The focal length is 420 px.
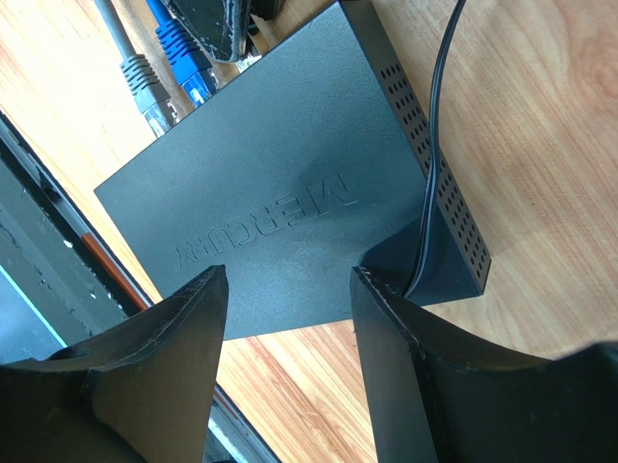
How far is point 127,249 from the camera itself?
26.2cm

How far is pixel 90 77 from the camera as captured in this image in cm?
20.8

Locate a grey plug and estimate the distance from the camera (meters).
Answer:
[141, 80], 0.176 meters

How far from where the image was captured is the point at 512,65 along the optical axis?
124 mm

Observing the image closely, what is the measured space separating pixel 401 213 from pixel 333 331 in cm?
9.6

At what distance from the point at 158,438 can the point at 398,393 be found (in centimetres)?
4.9

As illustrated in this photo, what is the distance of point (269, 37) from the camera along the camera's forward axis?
0.507ft

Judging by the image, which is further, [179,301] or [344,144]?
[344,144]

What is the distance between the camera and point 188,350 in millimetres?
95

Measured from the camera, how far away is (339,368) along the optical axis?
0.718 feet

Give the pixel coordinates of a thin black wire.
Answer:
[433,145]

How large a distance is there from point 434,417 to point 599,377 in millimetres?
36

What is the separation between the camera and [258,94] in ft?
0.451

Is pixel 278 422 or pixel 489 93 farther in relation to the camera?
pixel 278 422

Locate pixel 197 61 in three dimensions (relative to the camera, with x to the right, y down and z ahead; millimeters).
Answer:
(-45, -68, 163)

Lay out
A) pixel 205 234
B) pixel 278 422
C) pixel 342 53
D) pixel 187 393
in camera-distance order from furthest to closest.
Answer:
pixel 278 422 → pixel 205 234 → pixel 342 53 → pixel 187 393

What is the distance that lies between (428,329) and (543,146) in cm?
7.8

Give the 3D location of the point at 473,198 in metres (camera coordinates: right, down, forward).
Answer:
(0.057, -0.012, 0.147)

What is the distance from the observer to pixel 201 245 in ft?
0.611
